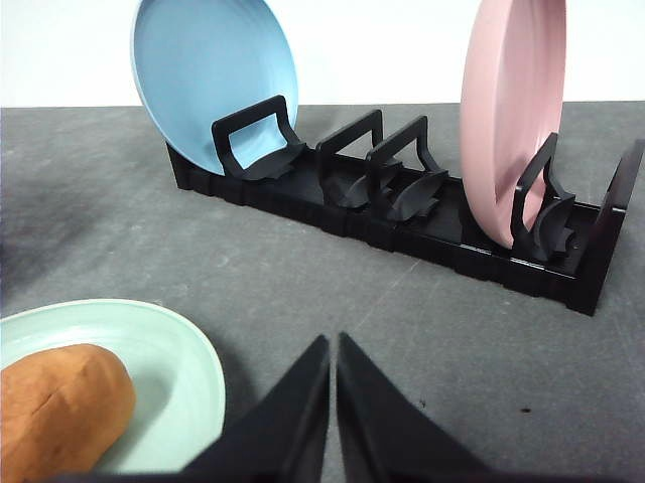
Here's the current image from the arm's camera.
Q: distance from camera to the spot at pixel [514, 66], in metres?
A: 0.337 m.
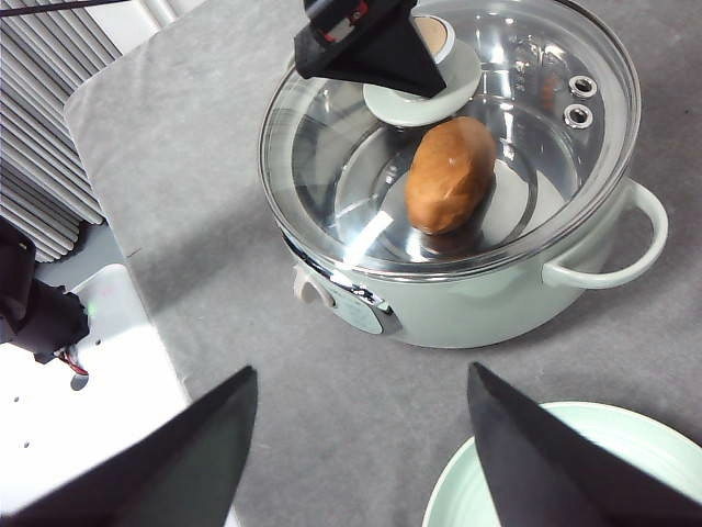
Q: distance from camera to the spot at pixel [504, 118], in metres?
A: 0.405 m.
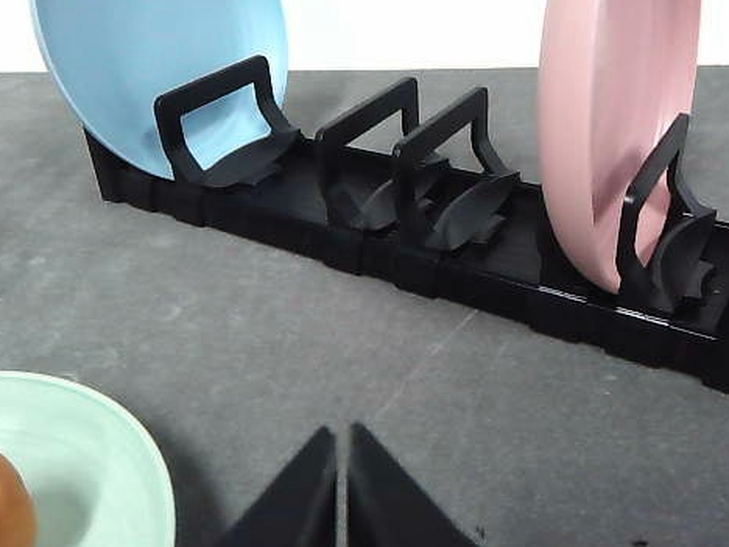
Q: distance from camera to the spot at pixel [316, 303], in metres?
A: 0.371 m.
